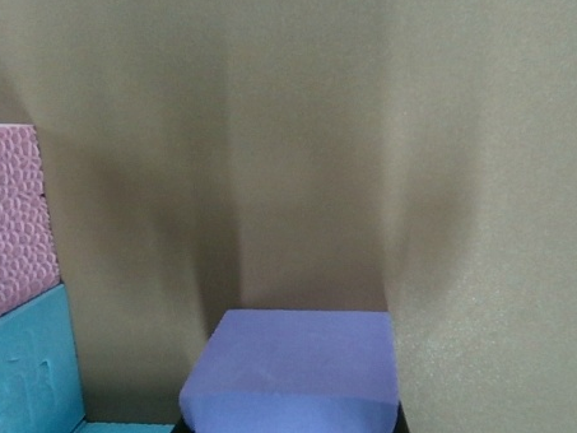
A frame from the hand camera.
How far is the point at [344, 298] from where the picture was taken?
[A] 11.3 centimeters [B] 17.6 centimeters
B
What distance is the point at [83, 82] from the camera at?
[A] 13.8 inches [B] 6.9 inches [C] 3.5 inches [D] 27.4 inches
B
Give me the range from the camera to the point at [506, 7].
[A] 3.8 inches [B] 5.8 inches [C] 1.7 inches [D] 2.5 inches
B
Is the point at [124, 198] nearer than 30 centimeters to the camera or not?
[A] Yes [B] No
A
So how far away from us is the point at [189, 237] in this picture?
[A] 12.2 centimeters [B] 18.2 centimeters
B
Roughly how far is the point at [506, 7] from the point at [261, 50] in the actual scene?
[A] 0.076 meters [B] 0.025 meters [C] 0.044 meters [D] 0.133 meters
A
